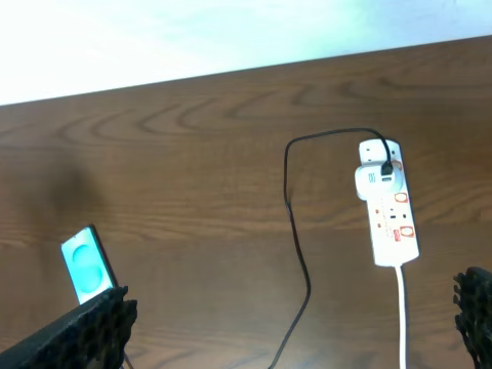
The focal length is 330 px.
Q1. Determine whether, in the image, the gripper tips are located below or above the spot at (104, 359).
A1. Above.

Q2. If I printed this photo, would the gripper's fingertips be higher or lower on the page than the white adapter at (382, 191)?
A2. Lower.

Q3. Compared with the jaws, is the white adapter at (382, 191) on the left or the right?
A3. Right.

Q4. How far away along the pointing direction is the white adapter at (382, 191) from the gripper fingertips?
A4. About 38.0 cm.

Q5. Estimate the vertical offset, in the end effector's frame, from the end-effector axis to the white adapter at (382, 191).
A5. Down 14.8 cm.

